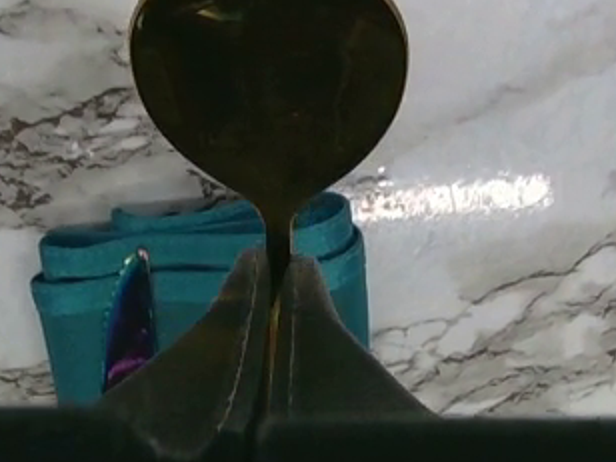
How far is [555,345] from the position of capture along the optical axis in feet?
0.884

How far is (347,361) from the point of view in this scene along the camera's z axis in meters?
0.094

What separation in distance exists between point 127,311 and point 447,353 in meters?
0.109

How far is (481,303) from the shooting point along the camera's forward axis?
0.834ft

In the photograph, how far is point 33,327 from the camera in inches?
8.54

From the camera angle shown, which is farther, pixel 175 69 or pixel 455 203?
pixel 455 203

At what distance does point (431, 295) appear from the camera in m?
0.248

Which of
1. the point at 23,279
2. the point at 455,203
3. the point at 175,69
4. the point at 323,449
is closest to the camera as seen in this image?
the point at 323,449

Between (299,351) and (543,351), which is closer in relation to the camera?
(299,351)

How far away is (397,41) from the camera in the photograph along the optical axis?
114 mm

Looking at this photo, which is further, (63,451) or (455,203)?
(455,203)

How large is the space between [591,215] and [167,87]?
0.179 meters

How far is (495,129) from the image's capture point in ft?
0.761

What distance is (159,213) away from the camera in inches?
8.42

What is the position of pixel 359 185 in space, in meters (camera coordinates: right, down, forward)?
(0.015, -0.014, 0.227)

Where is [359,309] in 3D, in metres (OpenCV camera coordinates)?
(0.014, 0.021, 0.220)

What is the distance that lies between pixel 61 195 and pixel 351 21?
0.118 metres

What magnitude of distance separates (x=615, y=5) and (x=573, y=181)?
5.5 centimetres

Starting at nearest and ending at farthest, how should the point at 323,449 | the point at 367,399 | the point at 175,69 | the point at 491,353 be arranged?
the point at 323,449
the point at 367,399
the point at 175,69
the point at 491,353

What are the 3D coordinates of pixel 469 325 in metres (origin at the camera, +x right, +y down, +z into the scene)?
(0.052, 0.030, 0.256)

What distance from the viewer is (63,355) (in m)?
0.207
